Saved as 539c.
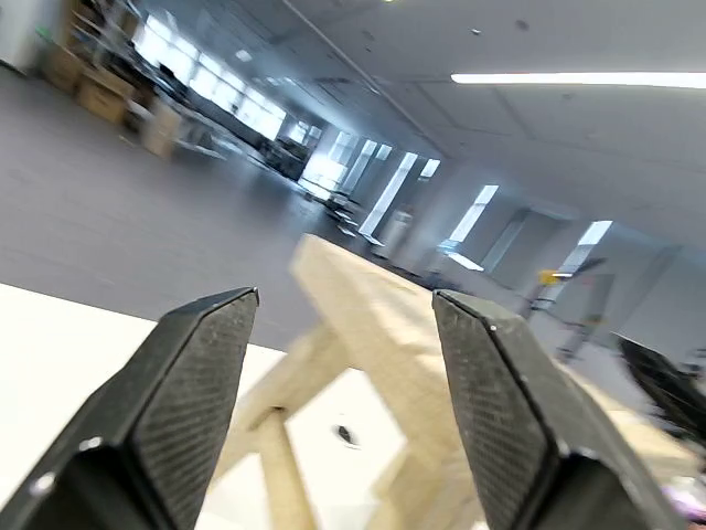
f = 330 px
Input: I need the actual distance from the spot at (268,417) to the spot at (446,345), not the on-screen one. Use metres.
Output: approximately 0.160 m
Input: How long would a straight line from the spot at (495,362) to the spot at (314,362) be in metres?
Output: approximately 0.140 m
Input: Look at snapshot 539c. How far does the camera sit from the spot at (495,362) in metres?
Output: approximately 0.063 m
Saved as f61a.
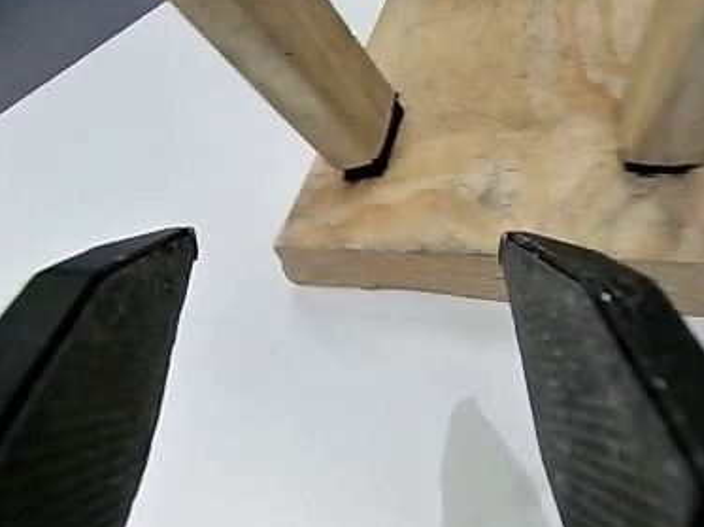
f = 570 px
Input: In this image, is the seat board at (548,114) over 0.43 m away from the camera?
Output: no
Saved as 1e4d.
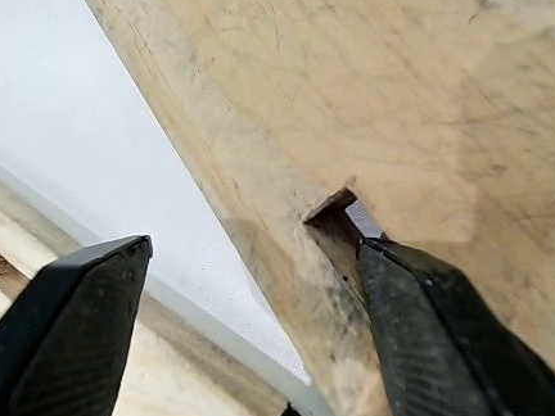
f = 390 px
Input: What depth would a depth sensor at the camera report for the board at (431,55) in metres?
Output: approximately 0.096 m
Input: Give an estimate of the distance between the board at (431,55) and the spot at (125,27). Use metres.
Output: approximately 0.103 m
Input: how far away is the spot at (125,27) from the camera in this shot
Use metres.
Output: approximately 0.138 m
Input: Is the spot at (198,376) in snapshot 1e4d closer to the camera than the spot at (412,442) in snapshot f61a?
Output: yes
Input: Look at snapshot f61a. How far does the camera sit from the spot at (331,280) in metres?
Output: approximately 0.200 m
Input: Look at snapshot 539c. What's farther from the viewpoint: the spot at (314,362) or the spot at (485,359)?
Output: the spot at (314,362)
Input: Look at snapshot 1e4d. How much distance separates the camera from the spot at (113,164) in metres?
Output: approximately 0.157 m
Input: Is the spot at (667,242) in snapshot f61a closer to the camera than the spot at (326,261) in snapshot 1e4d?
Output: no
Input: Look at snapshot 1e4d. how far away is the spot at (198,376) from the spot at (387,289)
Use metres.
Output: approximately 0.065 m
